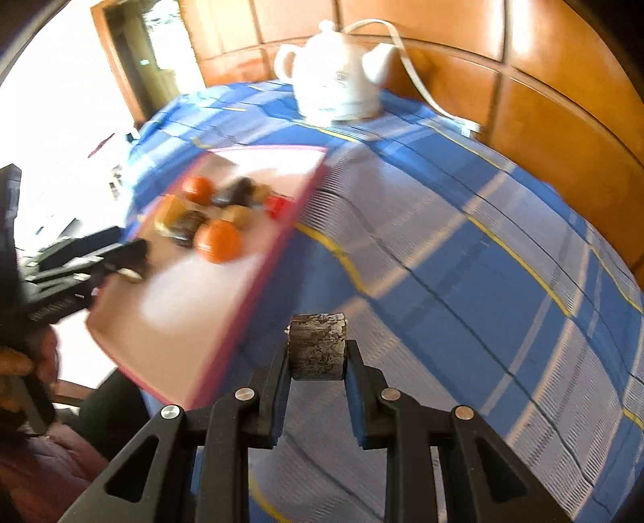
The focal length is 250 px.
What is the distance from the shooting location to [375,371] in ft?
0.304

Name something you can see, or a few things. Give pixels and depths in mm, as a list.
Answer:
- brown stub (318, 346): 107 mm

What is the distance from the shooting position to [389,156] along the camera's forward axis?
11.43 inches

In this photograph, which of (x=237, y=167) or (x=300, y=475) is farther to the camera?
(x=237, y=167)

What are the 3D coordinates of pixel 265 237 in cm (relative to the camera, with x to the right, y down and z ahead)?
(-5.0, -4.2, 23.6)

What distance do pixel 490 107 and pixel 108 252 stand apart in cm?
55.0

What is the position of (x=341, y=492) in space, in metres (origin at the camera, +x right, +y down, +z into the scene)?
(0.016, 0.143, 0.121)

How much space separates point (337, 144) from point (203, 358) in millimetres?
319

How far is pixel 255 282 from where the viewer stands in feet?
0.614

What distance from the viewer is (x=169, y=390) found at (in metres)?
0.166

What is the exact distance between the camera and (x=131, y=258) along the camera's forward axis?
0.472ft

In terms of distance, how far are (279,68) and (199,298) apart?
1.511ft

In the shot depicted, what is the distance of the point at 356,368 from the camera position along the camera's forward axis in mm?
94

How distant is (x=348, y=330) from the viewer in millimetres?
183

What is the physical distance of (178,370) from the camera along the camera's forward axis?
0.176 meters

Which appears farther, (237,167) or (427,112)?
(427,112)

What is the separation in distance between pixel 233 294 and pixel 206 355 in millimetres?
58

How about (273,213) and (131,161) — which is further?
(131,161)
